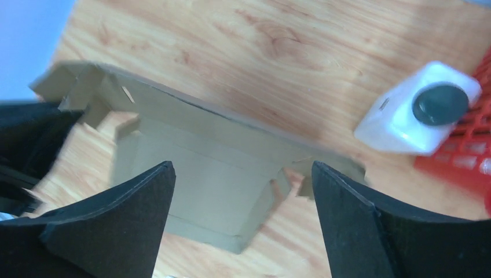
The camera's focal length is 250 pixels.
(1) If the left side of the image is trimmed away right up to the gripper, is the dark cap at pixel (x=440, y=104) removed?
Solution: no
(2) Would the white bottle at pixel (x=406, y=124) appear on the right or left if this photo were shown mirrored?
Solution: left
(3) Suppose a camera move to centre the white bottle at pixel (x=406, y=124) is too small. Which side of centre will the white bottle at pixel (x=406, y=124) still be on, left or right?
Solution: right
